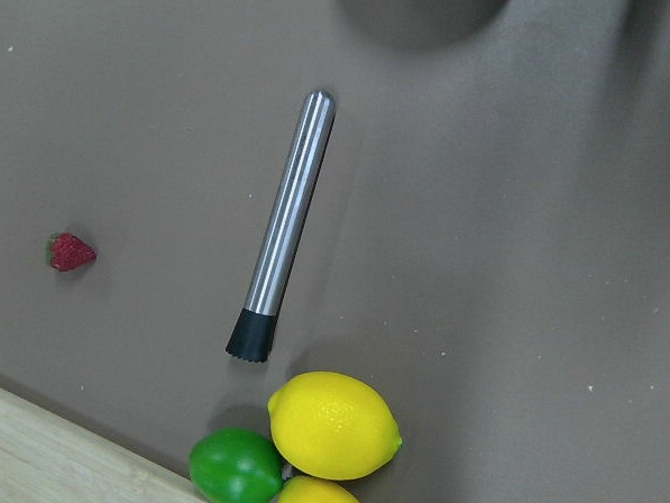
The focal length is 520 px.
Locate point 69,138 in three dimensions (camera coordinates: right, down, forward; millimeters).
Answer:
(-235, -100, 455)

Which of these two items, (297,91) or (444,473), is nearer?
(444,473)

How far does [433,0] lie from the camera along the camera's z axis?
0.387m

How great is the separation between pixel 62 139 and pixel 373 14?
0.290m

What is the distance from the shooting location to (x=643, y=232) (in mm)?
346

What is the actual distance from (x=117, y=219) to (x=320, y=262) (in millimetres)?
183

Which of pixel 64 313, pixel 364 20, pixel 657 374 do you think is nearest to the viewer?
pixel 657 374

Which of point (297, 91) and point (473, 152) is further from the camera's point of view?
point (297, 91)

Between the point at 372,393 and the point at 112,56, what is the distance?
1.176ft

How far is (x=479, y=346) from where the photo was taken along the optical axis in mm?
366

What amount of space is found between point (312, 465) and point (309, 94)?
0.850ft

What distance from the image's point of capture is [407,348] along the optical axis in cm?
37.7

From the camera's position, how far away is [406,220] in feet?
1.255

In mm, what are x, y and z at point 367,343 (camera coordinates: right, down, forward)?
(24, 68, 384)

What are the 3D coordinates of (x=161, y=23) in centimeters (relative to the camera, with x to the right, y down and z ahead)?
(-14.9, -19.6, 44.0)

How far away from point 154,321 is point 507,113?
0.318 m

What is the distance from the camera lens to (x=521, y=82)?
36.9 centimetres

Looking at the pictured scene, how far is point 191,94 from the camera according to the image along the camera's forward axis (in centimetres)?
42.9

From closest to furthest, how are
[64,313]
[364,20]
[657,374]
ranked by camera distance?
1. [657,374]
2. [364,20]
3. [64,313]

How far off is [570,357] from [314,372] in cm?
17.3

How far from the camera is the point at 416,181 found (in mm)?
382

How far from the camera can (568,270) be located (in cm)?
35.5
